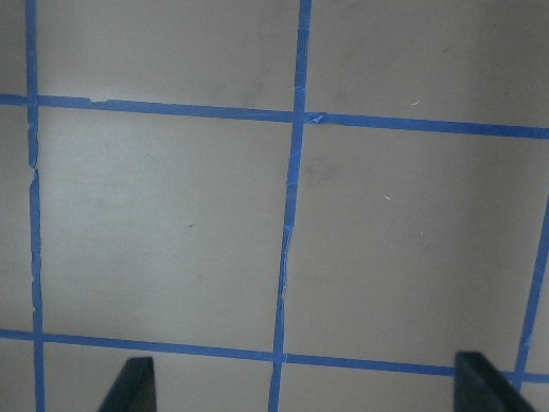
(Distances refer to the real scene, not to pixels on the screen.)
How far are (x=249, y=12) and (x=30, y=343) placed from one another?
39.3 centimetres

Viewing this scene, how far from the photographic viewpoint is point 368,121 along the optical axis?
1.442 feet

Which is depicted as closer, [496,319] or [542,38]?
[542,38]

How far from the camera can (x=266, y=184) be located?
1.496 feet

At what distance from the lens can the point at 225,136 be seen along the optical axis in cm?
44.6

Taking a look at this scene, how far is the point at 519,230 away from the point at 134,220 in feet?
1.182

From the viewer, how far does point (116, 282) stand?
484mm

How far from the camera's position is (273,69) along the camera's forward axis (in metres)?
0.431

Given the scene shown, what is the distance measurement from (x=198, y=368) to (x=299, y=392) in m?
0.105

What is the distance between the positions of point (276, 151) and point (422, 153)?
0.432 ft

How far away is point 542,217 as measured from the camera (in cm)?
45.6

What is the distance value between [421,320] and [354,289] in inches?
2.84

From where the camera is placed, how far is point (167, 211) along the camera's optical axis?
1.525 feet

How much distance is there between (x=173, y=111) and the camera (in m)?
0.442

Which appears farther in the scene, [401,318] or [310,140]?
[401,318]

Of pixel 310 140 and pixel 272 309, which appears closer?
pixel 310 140

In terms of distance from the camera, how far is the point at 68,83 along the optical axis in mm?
438

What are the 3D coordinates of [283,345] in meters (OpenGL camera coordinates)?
(0.009, -0.139, -0.495)

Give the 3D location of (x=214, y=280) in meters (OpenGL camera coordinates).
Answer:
(-0.058, -0.072, -0.480)

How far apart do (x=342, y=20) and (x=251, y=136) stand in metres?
0.127

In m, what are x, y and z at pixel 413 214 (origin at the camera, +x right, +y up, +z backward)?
(0.129, -0.008, -0.459)
